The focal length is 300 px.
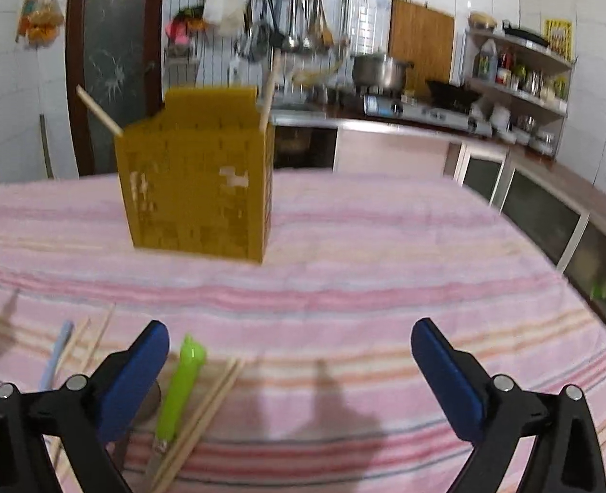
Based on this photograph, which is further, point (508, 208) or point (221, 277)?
point (508, 208)

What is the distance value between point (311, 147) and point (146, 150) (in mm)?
1000

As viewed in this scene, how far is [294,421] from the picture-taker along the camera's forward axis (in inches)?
6.45

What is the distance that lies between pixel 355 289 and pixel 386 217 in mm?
155

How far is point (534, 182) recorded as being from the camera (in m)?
1.051

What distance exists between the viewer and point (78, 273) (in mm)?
243

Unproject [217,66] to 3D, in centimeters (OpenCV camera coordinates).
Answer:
(-43.0, -91.8, 127.0)

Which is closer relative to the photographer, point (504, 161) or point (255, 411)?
point (255, 411)

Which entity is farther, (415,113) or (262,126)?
(415,113)

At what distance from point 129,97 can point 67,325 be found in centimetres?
160.3

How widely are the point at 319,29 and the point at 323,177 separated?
3.956 ft

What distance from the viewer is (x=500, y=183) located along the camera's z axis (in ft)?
4.076

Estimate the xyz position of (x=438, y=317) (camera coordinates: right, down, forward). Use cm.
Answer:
(12.1, 6.4, 24.1)

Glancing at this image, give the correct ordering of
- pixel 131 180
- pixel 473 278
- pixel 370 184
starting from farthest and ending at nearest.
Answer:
1. pixel 370 184
2. pixel 473 278
3. pixel 131 180

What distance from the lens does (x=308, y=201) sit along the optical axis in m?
0.402

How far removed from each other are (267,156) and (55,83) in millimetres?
1869

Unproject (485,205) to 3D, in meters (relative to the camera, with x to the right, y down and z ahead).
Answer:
(0.315, -0.067, 0.437)

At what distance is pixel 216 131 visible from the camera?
22.9 cm

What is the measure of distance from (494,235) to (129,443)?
0.464 m

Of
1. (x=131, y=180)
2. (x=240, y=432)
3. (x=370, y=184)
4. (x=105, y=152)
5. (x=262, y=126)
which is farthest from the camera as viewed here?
(x=105, y=152)

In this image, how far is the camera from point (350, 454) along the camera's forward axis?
0.146m

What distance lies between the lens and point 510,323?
0.752ft

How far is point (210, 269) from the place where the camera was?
274mm
